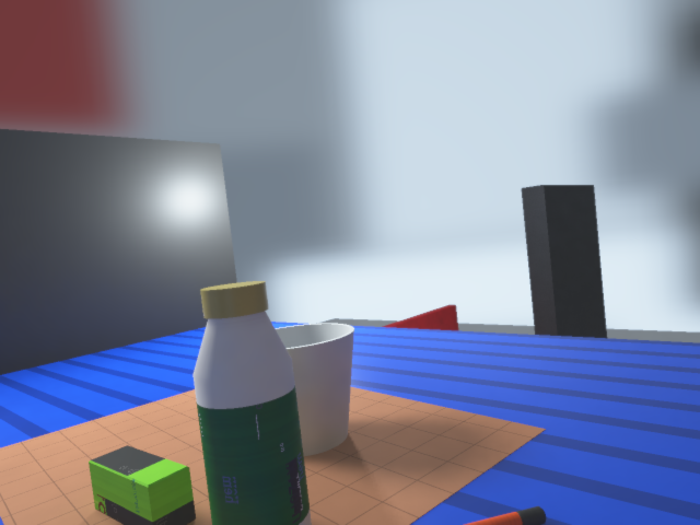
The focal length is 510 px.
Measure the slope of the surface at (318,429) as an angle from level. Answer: about 80°
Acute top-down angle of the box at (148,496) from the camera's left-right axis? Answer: about 39°
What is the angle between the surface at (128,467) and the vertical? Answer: about 90°
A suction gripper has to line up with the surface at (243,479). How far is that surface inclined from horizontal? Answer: about 90°
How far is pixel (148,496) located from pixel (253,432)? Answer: about 8.2 cm
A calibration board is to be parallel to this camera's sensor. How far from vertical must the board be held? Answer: about 3°
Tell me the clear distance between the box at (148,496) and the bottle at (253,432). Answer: about 2.9 cm
